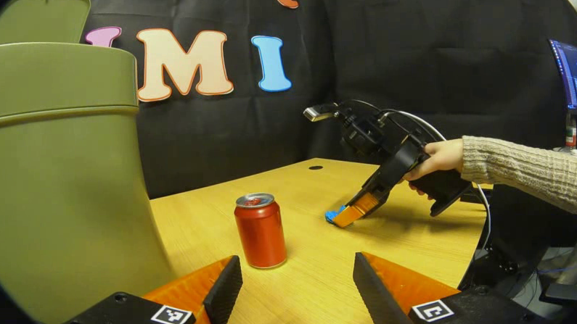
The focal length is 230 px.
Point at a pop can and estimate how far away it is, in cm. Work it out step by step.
Pixel: (261, 232)
Edges: (239, 234), (282, 227)
Span in the image = √((282 - 239)² + (234 - 227)²) = 44 px
Actual span ≈ 5.1 cm
Depth = focal length × actual span / span in the image = 230 × 5.1 / 44 = 26.7 cm
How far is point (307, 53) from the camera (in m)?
0.95
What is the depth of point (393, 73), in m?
0.84
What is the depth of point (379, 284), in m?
0.10
